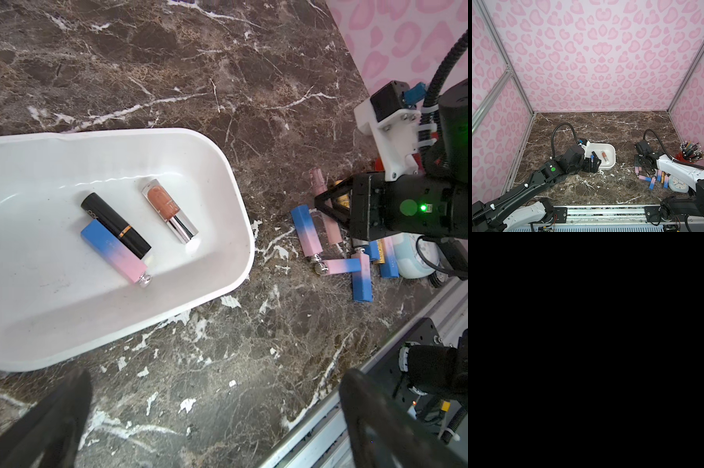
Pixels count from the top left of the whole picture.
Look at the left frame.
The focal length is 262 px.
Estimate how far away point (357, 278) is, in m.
0.41
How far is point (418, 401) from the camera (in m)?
0.40
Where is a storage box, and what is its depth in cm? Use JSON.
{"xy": [227, 194], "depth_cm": 29.3}
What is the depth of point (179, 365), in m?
0.28
